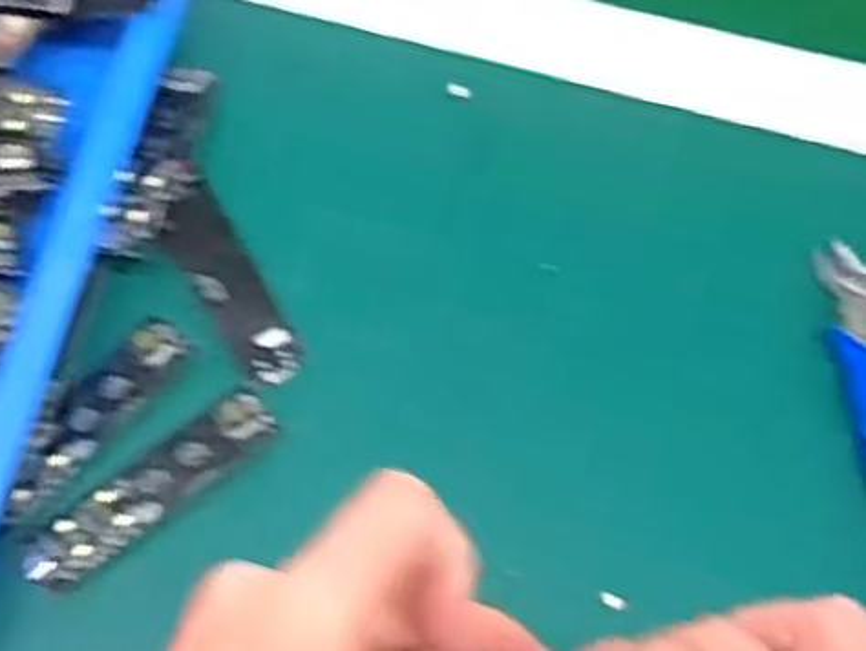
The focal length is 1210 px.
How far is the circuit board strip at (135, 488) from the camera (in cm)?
39.1
